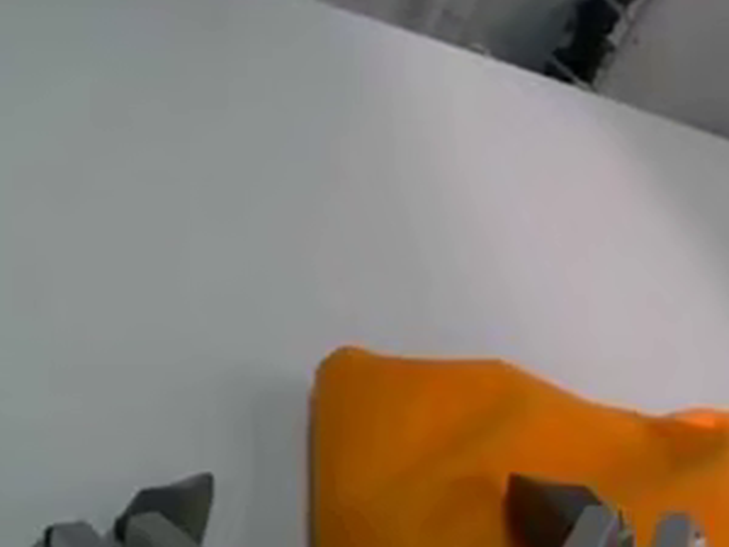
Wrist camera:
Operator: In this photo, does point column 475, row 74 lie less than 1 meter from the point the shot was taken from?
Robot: Yep
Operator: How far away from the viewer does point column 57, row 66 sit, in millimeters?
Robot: 372
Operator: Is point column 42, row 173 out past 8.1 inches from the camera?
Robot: Yep
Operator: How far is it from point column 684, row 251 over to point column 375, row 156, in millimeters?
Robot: 205
